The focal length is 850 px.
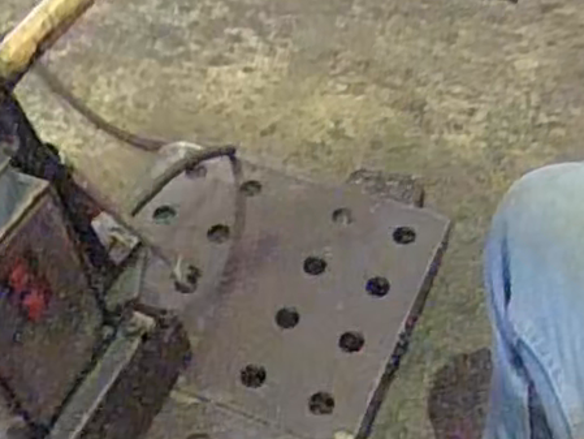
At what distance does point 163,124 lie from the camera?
1.174 meters

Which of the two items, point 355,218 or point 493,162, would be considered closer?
point 355,218

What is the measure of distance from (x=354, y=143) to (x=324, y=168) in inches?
2.83

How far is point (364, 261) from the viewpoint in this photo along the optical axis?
2.949ft

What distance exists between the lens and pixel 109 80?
1.252m

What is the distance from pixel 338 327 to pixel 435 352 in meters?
0.117

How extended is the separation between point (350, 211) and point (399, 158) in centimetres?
15.8

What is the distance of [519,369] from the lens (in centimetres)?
58.7

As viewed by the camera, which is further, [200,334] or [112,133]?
[112,133]

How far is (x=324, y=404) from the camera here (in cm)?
80.6

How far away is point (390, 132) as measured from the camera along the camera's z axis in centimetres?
110.9

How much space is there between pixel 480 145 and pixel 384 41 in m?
0.236

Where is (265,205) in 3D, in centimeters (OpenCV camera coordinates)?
(-2.9, -1.6, 95.2)

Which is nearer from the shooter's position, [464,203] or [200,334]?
[200,334]

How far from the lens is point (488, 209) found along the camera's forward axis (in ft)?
3.368

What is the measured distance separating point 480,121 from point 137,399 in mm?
575

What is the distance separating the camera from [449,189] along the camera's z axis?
1.030 meters

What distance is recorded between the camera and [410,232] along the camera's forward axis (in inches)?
36.15

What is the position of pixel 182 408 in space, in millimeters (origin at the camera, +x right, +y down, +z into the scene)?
(-104, 179, 811)

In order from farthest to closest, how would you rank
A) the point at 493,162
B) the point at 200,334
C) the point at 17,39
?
the point at 493,162 > the point at 200,334 > the point at 17,39

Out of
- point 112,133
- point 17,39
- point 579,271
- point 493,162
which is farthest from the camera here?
point 112,133

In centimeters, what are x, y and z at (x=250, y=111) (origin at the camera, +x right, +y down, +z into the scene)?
(-5.8, -15.0, 117.6)

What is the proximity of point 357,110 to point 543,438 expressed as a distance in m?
0.656
